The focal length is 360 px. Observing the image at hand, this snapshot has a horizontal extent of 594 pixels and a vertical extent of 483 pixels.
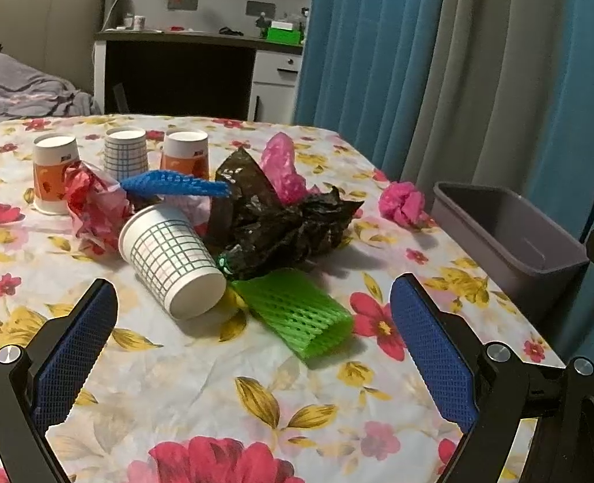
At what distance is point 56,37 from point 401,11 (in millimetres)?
1600

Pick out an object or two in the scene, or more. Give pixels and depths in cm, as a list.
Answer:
- checked paper cup (172,266): 24.1 cm
- orange paper cups (55,174): 31.1 cm

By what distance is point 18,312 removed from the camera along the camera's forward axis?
0.213 meters

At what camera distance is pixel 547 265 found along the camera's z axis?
498mm

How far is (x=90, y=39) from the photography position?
127.8cm

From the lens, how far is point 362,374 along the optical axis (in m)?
0.254

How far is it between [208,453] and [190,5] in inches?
81.96

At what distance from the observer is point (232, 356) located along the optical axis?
24.6 centimetres

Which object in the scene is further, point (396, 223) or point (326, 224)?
point (396, 223)

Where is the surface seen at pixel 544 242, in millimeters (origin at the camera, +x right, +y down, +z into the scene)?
(436, 21, 507)

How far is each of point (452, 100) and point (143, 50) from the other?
1490 mm

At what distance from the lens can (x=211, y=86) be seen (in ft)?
5.092

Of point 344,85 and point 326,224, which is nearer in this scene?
point 326,224

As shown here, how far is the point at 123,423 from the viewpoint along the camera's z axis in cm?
17.8

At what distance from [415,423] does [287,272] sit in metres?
0.163

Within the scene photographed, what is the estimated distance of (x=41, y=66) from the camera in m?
1.230

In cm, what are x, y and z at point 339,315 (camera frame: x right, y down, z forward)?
(3.2, 5.5, 25.4)
